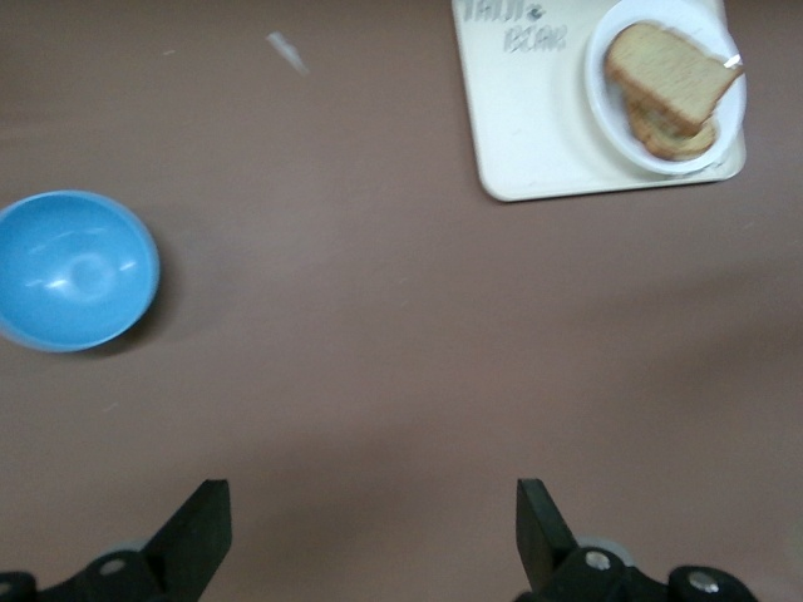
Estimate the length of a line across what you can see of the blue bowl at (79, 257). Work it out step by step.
Actual size ≈ 13.6 cm
Edge pixels: (79, 191), (79, 349)
Size in the image = 349 - 191 = 158 px
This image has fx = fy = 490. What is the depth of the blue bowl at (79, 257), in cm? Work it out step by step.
Distance from the camera = focal length * actual size / size in the image = 490 * 13.6 / 158 = 42.2 cm
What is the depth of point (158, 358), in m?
0.466
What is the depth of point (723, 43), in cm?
60.5
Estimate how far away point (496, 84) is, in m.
0.567
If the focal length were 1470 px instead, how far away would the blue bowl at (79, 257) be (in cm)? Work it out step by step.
Distance from the camera = focal length * actual size / size in the image = 1470 * 13.6 / 158 = 126.5 cm
